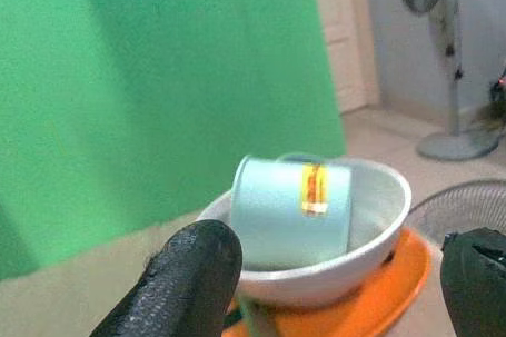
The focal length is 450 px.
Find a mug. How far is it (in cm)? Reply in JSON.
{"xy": [291, 202], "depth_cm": 30.2}
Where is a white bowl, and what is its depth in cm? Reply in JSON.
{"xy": [380, 188], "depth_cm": 34.6}
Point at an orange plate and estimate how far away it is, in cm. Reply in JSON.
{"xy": [320, 336], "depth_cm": 30.2}
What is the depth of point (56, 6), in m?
0.41
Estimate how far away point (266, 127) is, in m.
0.53
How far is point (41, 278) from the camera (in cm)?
47.4
